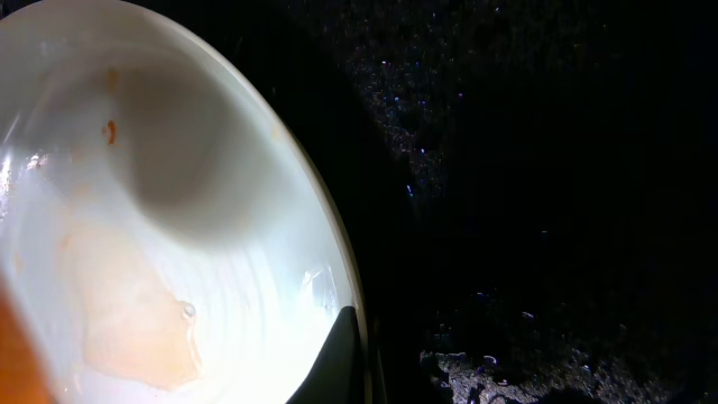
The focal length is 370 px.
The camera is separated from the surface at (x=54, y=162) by 0.137 m.
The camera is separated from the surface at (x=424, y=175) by 0.090 m.
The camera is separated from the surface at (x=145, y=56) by 0.112 m.
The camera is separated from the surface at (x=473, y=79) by 0.083 m.
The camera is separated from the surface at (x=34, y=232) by 0.147 m.
